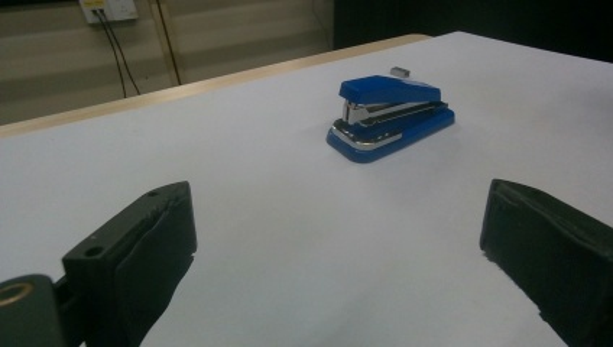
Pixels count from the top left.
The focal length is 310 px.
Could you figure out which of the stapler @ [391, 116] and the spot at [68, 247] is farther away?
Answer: The stapler @ [391, 116].
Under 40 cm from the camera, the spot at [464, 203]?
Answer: Yes.
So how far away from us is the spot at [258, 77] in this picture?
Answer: 49.7 cm.
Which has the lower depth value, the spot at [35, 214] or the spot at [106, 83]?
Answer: The spot at [35, 214].
